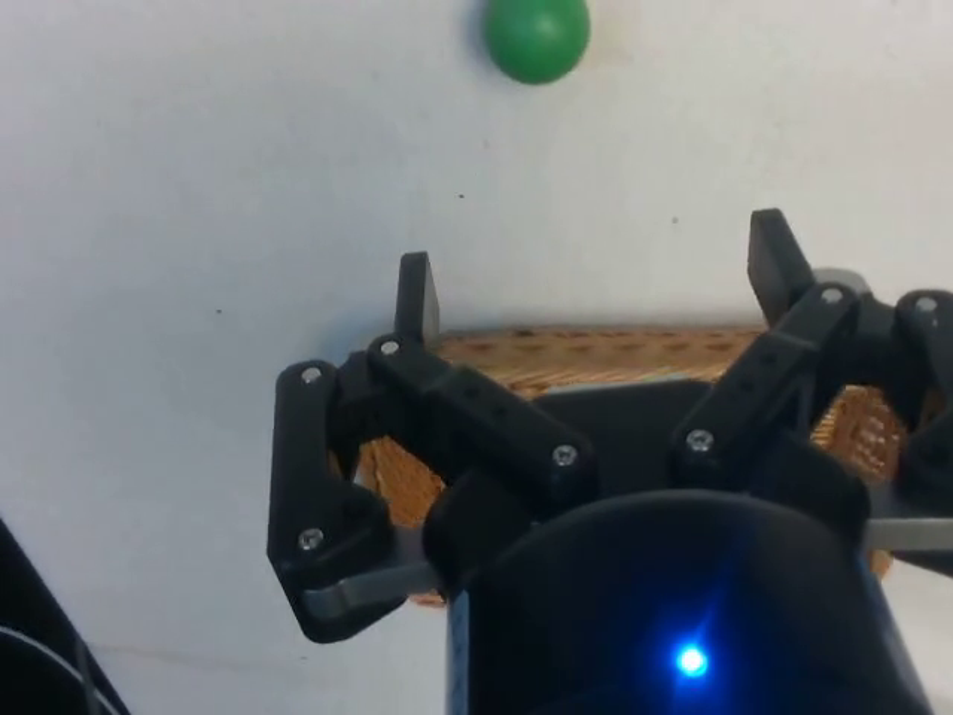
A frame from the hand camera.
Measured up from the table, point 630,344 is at 2.0 cm.
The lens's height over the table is 38.9 cm.
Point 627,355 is 3.1 cm above the table.
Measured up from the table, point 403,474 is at 4.3 cm.
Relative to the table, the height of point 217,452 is 0.0 cm.
